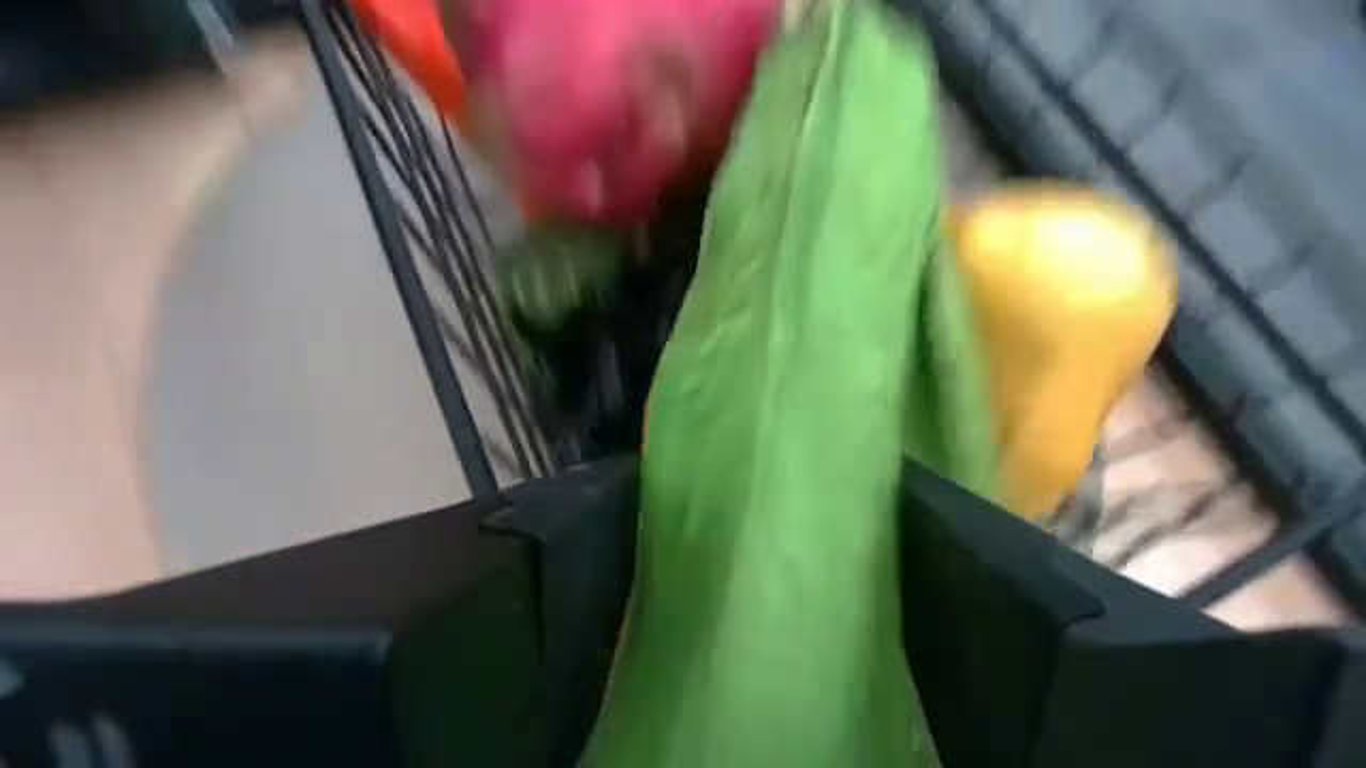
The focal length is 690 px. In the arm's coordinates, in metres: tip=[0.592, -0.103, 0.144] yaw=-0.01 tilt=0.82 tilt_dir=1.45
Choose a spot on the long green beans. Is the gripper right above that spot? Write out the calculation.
Long green beans: at (792, 427)
Spot straight below the gripper: (750, 502)
Offset right in the image ~ 0.005 m
Offset up in the image ~ 0.008 m
Image right, in the arm's axes = (cos(yaw), sin(yaw)) = (cos(-0.01), sin(-0.01)) = (1.000, -0.010)
Image up, in the arm's axes = (-sin(yaw), cos(yaw)) = (0.010, 1.000)
Move = offset right * image right + offset up * image up = 0.005 * (1.000, -0.010) + 0.008 * (0.010, 1.000) = (0.005, 0.008) m
Target = tip + move = (0.592, -0.103) + (0.005, 0.008) = (0.597, -0.095) m
Length of the move = sqrt(0.005**2 + 0.008**2) = 0.009 m
Lined up (within 0.02 m)? 0.009 < 0.02, so yes
